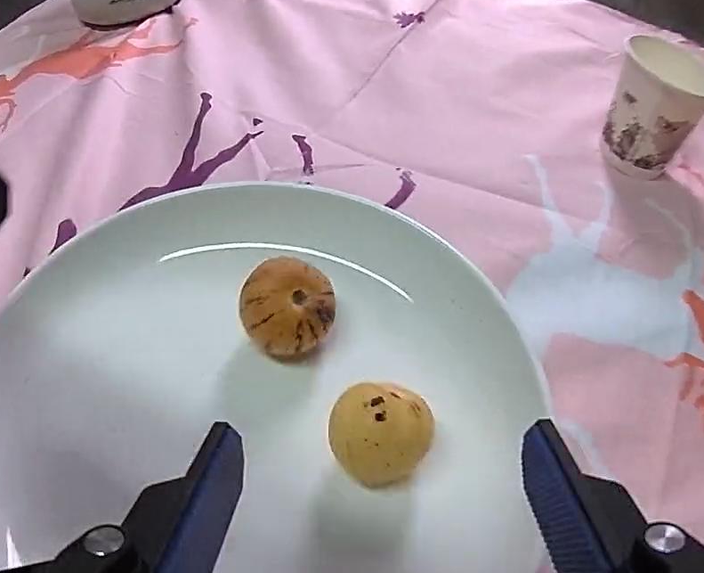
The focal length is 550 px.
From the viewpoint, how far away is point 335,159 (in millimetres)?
339

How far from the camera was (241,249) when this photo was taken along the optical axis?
27.3 cm

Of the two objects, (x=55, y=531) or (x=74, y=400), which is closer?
(x=55, y=531)

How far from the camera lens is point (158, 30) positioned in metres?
0.473

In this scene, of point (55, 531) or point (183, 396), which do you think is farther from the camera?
point (183, 396)

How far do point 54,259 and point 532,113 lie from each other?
13.09 inches

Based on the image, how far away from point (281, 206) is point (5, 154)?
25.6 centimetres

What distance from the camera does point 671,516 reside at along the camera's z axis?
19.4 cm

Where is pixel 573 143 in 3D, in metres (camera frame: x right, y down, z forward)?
(0.155, -0.101, 0.355)

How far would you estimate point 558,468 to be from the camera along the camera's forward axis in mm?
95

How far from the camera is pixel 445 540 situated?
7.49 inches

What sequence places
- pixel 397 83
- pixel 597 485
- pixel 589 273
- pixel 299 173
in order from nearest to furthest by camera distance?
pixel 597 485 < pixel 589 273 < pixel 299 173 < pixel 397 83

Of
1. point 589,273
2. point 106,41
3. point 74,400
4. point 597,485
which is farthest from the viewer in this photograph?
point 106,41

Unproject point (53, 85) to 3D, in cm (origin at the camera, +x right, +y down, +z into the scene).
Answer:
(-27.0, -17.9, 41.7)

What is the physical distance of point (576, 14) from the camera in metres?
0.487

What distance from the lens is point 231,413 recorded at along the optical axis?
0.229 m

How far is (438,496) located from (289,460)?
0.203 feet

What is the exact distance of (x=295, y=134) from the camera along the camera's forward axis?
0.357m

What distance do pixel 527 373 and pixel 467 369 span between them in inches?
1.11

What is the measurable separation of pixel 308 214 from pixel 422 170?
0.325ft

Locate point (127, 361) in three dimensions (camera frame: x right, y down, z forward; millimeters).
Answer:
(-106, 35, 243)

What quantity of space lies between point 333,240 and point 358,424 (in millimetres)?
106

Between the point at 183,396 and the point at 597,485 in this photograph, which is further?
the point at 183,396
